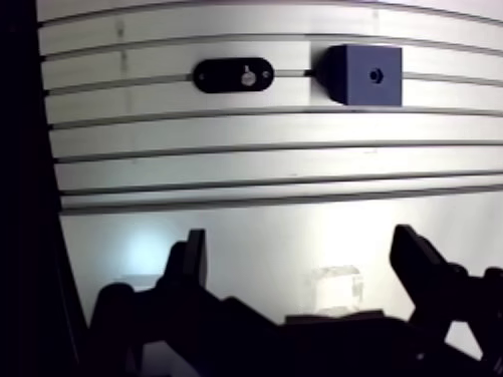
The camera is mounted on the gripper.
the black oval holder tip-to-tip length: 0.107 metres
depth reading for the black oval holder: 0.478 metres
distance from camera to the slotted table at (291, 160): 0.529 metres
